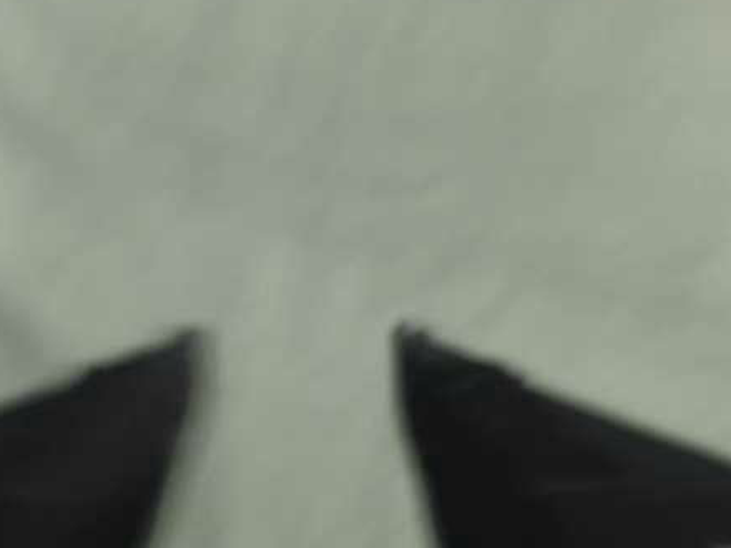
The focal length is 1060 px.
Along the camera's viewing axis, pixel (467, 324) is 37.1 centimeters out.
Relative to the camera, pixel (547, 7) sits at a depth of 40.2 centimeters.
The range from the camera to pixel (225, 342) is 37.0 centimeters.
Pixel (690, 123) has a depth from the camera of 39.0 centimeters.
Taking depth into account, pixel (467, 324) and pixel (547, 7) are 12.5 centimeters apart.
Measured in 3D, the distance from pixel (225, 342) to pixel (507, 10) is 16.2 centimeters.
